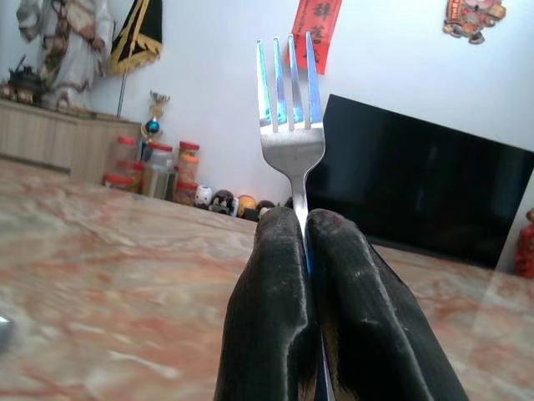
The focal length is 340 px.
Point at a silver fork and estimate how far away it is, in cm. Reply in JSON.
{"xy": [295, 150], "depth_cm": 12.3}
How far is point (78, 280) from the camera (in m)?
0.45
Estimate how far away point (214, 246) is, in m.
0.71
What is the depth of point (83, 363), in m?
0.31
